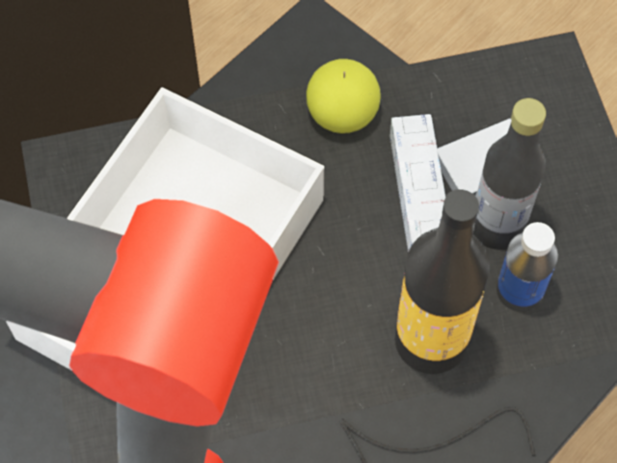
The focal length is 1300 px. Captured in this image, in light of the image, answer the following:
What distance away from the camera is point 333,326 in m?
1.36

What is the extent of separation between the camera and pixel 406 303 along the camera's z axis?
1.23 meters

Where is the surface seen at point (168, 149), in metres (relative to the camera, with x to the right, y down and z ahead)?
(-0.157, -0.092, 1.452)

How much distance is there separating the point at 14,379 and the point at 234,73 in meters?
0.43

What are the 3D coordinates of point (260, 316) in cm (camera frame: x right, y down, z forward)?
(-5.0, 9.0, 136.4)

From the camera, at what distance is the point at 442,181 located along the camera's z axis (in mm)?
1392

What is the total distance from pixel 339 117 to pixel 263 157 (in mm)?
94

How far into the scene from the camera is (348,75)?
140.9cm

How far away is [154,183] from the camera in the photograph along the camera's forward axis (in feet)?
4.70

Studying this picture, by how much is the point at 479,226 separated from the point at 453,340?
6.56 inches

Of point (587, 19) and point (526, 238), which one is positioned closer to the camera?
point (526, 238)

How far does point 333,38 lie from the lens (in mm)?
1523

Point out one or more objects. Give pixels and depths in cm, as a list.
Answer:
- bottle [527,268]: 128.2 cm

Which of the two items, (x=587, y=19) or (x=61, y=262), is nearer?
(x=61, y=262)

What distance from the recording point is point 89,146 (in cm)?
145.8

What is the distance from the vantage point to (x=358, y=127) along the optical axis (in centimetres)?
143.1

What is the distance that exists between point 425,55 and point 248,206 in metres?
1.22

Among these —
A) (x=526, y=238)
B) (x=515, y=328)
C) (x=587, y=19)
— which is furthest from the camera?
(x=587, y=19)
